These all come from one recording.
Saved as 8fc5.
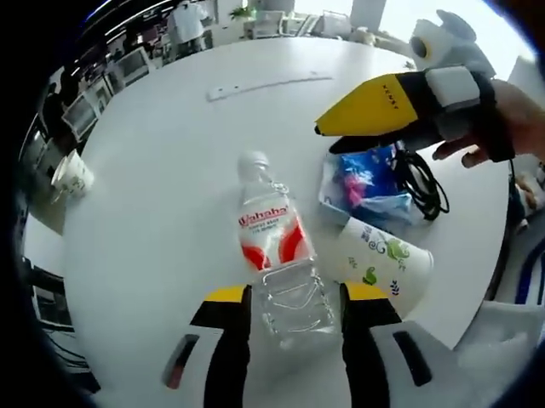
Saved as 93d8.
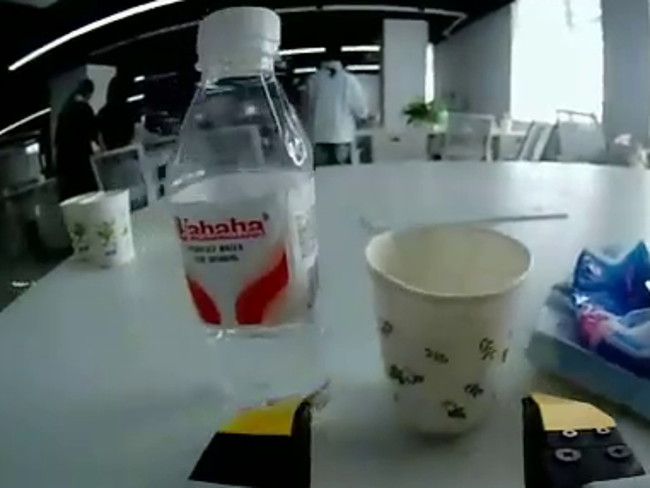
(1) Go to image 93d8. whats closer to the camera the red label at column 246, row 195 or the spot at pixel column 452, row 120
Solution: the red label at column 246, row 195
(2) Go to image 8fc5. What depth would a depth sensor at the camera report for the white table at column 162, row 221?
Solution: ~17.4 cm
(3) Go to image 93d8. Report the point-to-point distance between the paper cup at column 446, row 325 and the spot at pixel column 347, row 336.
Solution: ~12.7 cm
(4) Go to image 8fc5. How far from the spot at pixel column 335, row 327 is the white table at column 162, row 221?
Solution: ~22.1 cm
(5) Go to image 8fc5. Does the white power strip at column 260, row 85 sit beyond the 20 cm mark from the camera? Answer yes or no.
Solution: yes
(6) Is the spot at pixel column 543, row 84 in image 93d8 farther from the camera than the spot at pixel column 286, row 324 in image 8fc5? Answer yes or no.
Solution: yes
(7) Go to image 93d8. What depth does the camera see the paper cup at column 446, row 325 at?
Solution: ~11.1 cm
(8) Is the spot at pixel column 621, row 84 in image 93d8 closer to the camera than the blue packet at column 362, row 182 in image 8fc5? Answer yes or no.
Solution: no
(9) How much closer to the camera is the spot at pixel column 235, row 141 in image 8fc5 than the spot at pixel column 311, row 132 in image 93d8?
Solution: 248.4 cm
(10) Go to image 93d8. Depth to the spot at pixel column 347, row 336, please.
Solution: ~23.1 cm
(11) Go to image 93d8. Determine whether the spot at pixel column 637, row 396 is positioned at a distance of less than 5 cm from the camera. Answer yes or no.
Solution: no
